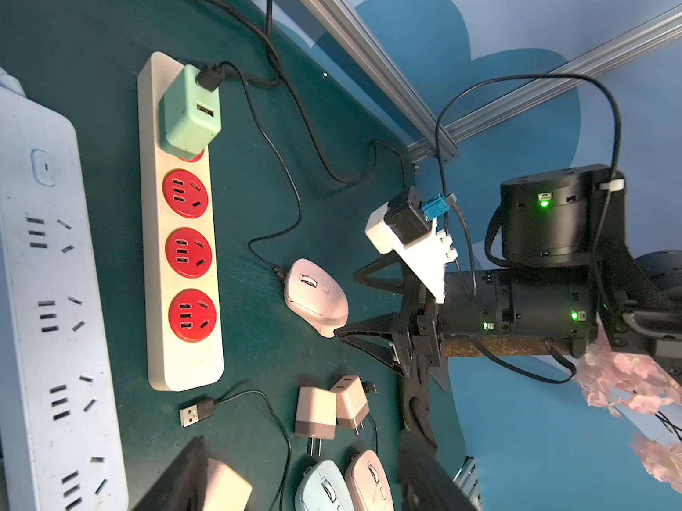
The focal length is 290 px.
**Question:** Measuring the gap starting at the gripper and ending at the beige power strip at (179, 276), which direction would the ruler point, from the camera's view, left or right?
**Answer:** Left

**Question:** The arm sets a ruler down so it separates the charger at (189, 116) from the mouse at (314, 297). Which side of the ruler is the mouse at (314, 297) on in the image, left or right?
**Answer:** Right

**Question:** Which direction should the beige power strip at (179, 276) be nudged, left or right, to bring it sideways toward the mouse at (314, 297) in the picture?
**Answer:** Right

**Question:** If you kept only the pixel columns with index below width / 2, would the charger at (189, 116) still be visible?
**Answer:** Yes

**Question:** With a depth crop keeping only points farther than some threshold, which of the charger at (189, 116) or the mouse at (314, 297) could be kept while the other is removed?
**Answer:** The mouse

**Question:** In a depth image where larger numbers mean farther from the camera, which would have the larger value, the mouse at (314, 297) or the beige power strip at (179, 276)?
**Answer:** The mouse

